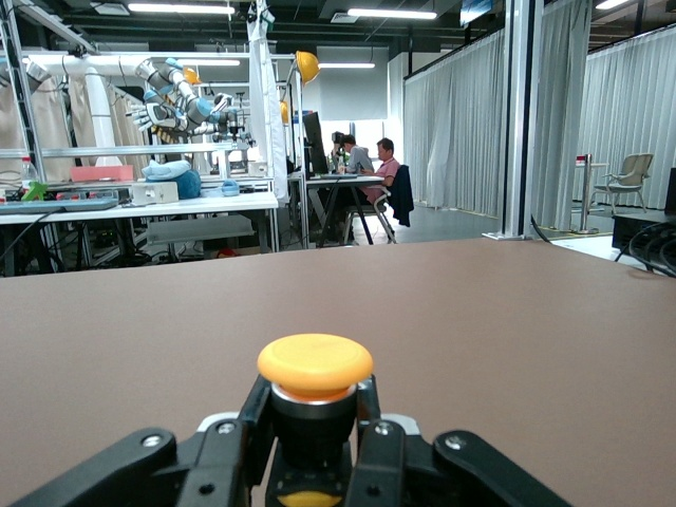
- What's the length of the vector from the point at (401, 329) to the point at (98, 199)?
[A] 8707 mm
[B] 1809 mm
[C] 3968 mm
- B
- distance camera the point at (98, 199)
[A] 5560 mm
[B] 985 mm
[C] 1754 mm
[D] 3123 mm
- C
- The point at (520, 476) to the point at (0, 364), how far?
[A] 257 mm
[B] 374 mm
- B
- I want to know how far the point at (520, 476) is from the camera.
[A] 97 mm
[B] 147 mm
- A
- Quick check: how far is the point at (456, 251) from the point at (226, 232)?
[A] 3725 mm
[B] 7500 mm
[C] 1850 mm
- C
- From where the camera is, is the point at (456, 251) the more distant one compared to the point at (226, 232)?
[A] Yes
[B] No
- B
